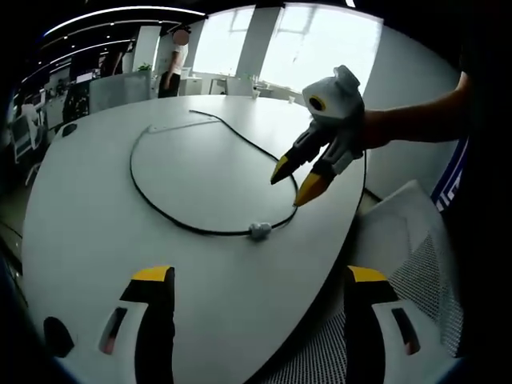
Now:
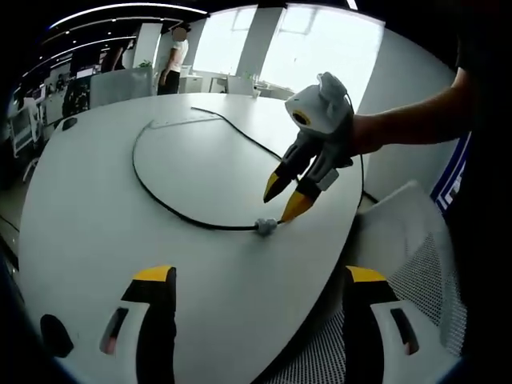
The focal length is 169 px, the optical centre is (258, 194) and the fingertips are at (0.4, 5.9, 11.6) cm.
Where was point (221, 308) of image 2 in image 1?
[216, 310]
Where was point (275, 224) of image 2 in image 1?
[269, 229]
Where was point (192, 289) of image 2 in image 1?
[190, 292]
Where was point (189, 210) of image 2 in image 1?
[183, 216]
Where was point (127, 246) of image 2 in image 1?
[125, 250]
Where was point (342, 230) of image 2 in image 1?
[341, 229]
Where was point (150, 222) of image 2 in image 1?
[146, 227]
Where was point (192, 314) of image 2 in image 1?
[190, 316]
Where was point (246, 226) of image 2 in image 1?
[240, 231]
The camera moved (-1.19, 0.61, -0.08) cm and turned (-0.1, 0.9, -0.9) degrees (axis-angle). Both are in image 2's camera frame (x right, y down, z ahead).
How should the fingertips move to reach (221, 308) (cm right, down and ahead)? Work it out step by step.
Same point in image 1: (216, 310)
Lens distortion: too large to triangulate
Depth ~ 14.9 cm
Right of the camera ~ -4.0 cm
Down from the camera ~ 12.3 cm
Offset = (right, down, depth) - fingertips = (-4.0, 12.3, 14.9) - (0.4, 5.9, 11.6) = (-4.4, 6.4, 3.3) cm
Is that point where the fingertips would close? no
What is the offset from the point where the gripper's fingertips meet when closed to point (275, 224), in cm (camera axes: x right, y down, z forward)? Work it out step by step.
Same point in image 1: (269, 229)
Lens distortion: small
Corrected for the turn = (269, 229) rotated by (0.1, -0.9, 0.9) degrees = (266, 229)
Parallax in x = 266 - 275 = -9 px, too small to triangulate
Depth ~ 24.8 cm
Right of the camera = (x - centre x) * depth / focal length = (275 - 258) * 24.8 / 169 = 2.5 cm
Down from the camera = (y - centre y) * depth / focal length = (224 - 194) * 24.8 / 169 = 4.4 cm
Offset = (right, down, depth) - fingertips = (2.5, 4.4, 24.8) - (0.4, 5.9, 11.6) = (2.1, -1.5, 13.2) cm
Is that point where the fingertips would close? no
